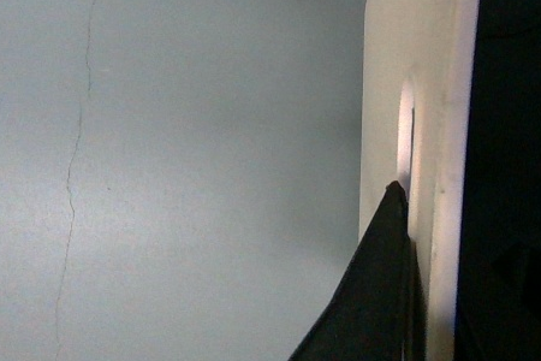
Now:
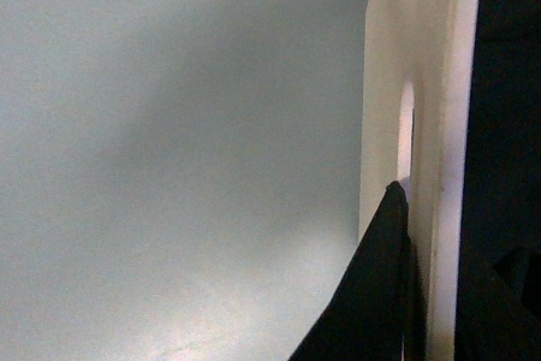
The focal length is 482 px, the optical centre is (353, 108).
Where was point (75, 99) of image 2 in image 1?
[72, 98]
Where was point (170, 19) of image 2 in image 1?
[167, 18]
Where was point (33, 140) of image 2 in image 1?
[29, 140]
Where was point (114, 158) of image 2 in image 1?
[112, 157]
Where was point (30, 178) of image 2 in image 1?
[27, 179]
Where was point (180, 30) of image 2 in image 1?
[178, 29]
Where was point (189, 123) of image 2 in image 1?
[187, 122]
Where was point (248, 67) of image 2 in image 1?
[246, 66]
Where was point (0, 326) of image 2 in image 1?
out of view
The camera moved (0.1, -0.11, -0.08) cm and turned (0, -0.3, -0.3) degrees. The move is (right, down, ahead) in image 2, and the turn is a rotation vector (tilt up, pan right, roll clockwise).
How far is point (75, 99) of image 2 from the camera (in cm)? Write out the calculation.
Match in image 1: (72, 98)
Lens distortion: small
With the camera's turn undone = (72, 98) rotated by (0, 0.3, 0.3) degrees = (75, 97)
Parallax in y = 97 − 99 = -2 px, too small to triangulate
Depth by eye ≈ 30.6 cm
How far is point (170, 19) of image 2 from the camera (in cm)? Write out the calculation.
Match in image 1: (167, 18)
Lens distortion: small
With the camera's turn undone = (167, 18) rotated by (0, 0.3, 0.3) degrees = (170, 17)
Parallax in y = 17 − 19 = -2 px, too small to triangulate
Depth by eye ≈ 31.6 cm
